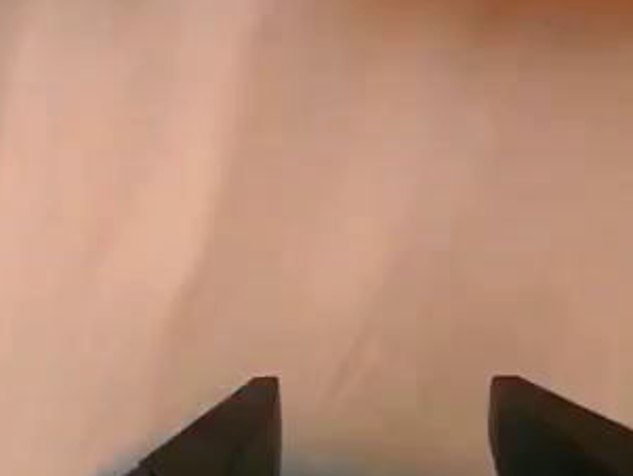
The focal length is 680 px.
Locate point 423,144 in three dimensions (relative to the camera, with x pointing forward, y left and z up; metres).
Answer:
(0.259, -0.040, 0.034)

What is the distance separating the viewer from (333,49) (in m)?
0.266

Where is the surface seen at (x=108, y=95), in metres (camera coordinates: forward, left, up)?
(0.273, 0.081, 0.055)

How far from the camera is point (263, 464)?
88 mm

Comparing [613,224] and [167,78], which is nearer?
[613,224]

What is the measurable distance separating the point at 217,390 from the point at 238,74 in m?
0.121

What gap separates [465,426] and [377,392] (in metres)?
0.035

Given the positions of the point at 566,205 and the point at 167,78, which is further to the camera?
the point at 167,78

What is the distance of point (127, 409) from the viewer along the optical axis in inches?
10.19

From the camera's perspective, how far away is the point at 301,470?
9.81 inches

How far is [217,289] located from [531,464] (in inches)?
7.30

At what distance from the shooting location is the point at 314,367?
0.831 ft

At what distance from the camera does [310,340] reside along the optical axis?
25.5 centimetres

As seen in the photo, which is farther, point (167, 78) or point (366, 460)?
point (167, 78)

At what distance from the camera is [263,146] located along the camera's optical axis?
264 mm

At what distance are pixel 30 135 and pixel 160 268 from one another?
7.5 cm

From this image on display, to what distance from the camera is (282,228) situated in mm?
260

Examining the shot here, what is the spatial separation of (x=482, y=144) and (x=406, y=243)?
46mm

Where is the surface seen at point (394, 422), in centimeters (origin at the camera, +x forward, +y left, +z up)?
(24.8, -2.9, -6.8)

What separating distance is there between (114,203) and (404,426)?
0.140 m

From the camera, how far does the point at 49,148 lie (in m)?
0.273
